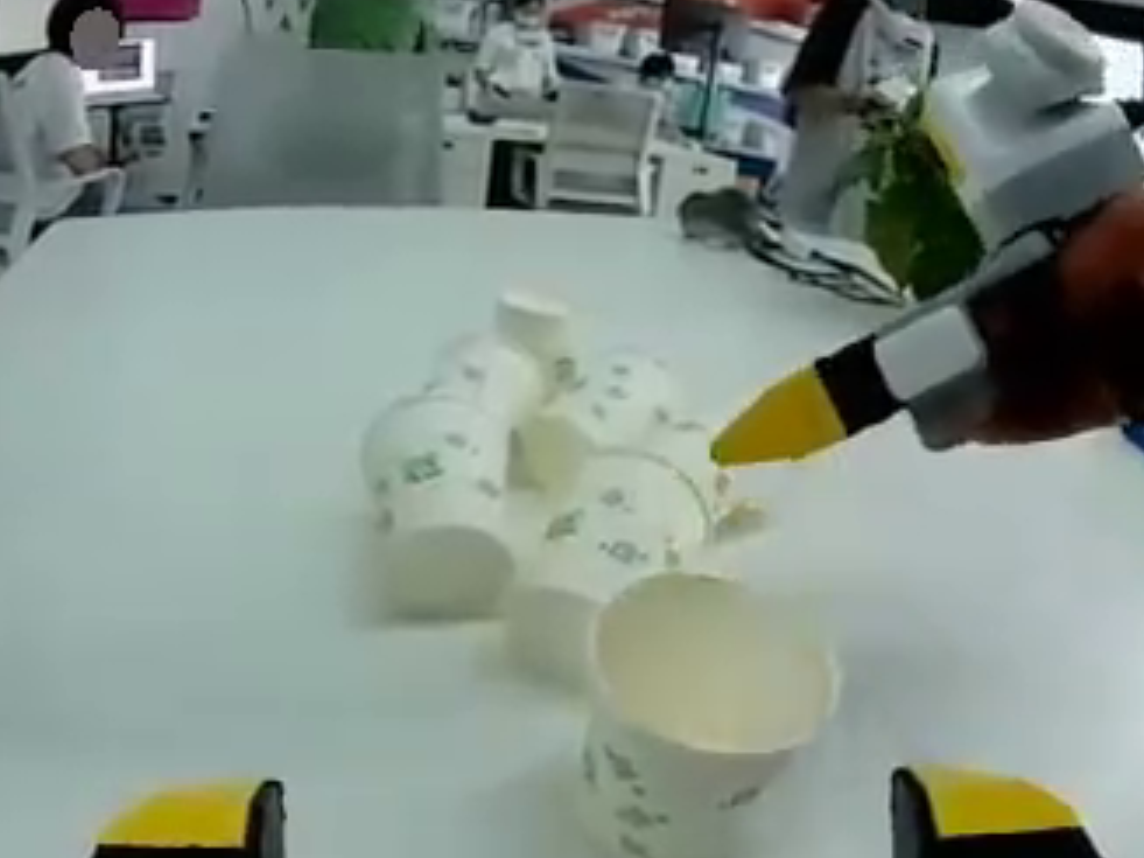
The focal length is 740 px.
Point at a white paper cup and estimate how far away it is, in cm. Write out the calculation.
Location: (617, 397)
Endpoints: (526, 462), (663, 366)
Span in pixels = sqrt((663 - 526)**2 + (462 - 366)**2) = 167 px
Actual span ~ 9.7 cm
Depth = focal length * actual span / span in pixels = 740 * 9.7 / 167 = 43.0 cm
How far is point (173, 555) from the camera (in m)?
0.312
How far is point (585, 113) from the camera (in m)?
2.711
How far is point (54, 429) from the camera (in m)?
0.388
